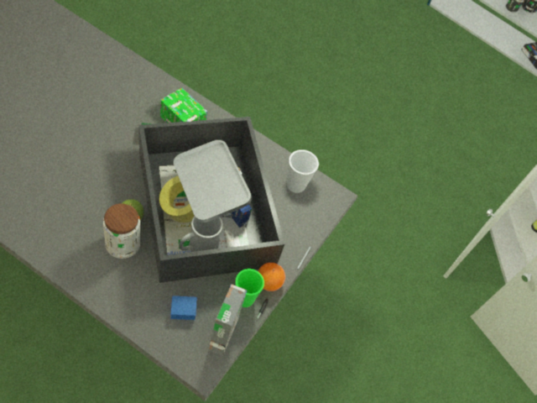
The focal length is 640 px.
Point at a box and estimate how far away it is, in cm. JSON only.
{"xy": [181, 107], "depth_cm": 178.3}
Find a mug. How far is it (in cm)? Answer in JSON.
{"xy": [204, 230], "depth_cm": 164.7}
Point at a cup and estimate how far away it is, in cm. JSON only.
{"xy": [303, 165], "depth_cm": 176.8}
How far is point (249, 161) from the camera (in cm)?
175.7
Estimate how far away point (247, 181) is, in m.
1.77
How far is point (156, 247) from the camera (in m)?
1.54
